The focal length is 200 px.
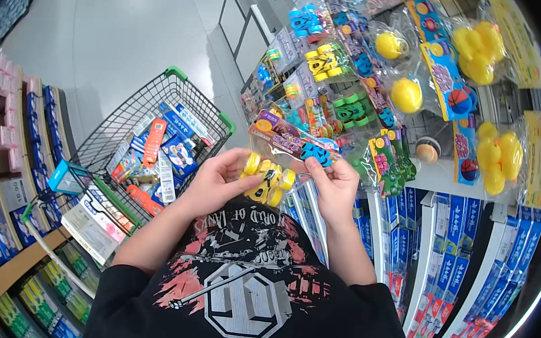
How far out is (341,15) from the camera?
32.5 centimetres

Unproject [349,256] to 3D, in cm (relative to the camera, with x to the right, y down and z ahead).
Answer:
(14.7, 15.8, 32.2)

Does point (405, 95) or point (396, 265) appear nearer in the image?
point (405, 95)

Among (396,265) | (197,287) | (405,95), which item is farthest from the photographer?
(396,265)

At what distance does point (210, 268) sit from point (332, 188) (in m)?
0.21

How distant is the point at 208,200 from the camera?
0.29m

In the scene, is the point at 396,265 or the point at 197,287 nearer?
the point at 197,287

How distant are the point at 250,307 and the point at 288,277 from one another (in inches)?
2.98

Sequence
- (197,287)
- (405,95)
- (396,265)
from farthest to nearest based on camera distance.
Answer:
(396,265) → (405,95) → (197,287)

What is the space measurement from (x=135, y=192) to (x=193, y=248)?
2.587 ft

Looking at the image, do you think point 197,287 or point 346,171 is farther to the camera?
point 346,171

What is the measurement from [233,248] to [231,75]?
1.42 meters

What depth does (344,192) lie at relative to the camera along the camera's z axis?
288 millimetres

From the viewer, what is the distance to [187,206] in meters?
0.28

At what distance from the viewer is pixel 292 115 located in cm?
60.6

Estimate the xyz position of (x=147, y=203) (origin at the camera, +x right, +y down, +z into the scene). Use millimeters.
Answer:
(-634, 175, 884)

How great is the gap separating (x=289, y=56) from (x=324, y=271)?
0.54 m

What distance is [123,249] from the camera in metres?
0.26

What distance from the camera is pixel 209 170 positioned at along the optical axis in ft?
0.97

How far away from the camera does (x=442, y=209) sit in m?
0.36

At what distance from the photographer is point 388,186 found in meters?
0.38

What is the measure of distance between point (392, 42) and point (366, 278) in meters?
0.45

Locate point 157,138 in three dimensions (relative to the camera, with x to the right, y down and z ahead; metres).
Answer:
(-0.512, -0.142, 0.800)
